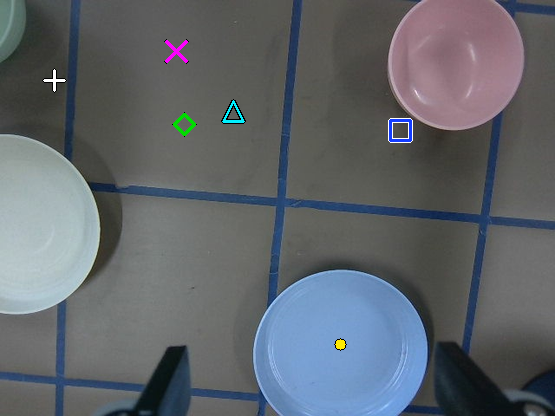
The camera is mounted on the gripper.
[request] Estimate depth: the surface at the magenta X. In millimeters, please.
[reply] 451 mm
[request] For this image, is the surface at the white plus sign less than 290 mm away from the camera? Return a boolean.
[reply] false
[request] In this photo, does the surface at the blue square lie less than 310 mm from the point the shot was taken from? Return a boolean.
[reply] false
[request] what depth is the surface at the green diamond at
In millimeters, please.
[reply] 459 mm
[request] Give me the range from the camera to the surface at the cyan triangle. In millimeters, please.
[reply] 458 mm
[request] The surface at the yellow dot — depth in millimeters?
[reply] 482 mm
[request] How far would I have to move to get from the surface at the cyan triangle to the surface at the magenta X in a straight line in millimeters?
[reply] 91 mm
